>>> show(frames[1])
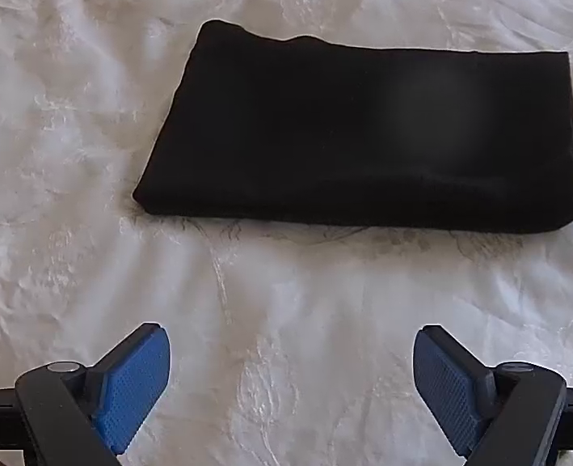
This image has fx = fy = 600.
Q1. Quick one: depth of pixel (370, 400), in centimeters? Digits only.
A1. 32.1

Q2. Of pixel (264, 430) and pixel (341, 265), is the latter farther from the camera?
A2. yes

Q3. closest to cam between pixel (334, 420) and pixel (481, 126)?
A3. pixel (334, 420)

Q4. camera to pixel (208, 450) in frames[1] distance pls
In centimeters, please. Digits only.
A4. 31.3

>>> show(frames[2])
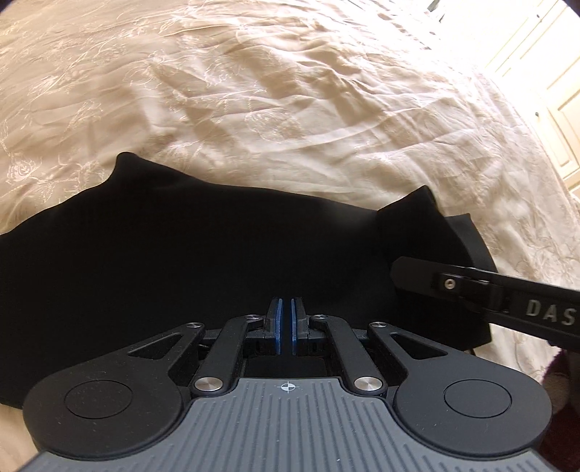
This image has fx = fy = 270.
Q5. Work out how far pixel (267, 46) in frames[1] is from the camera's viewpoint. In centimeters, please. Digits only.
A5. 50.3

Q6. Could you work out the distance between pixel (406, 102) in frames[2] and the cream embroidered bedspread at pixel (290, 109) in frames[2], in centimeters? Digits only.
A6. 18.5

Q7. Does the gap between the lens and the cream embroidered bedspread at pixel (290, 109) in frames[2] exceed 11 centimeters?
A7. yes

